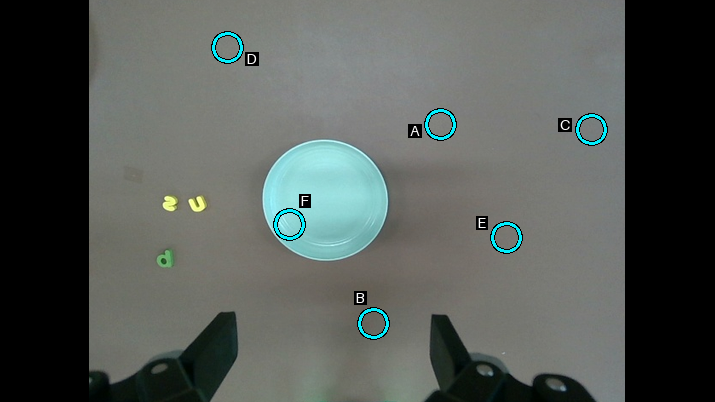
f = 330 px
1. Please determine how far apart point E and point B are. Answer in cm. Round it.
Approx. 28 cm.
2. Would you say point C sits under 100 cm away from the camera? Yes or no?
Yes.
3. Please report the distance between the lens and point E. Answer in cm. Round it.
Approx. 56 cm.
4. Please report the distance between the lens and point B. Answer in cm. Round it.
Approx. 60 cm.
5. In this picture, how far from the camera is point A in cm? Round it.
Approx. 52 cm.
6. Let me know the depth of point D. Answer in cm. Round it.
Approx. 49 cm.
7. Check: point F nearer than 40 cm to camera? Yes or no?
No.
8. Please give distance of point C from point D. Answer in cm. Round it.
Approx. 58 cm.
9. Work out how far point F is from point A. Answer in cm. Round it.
Approx. 29 cm.
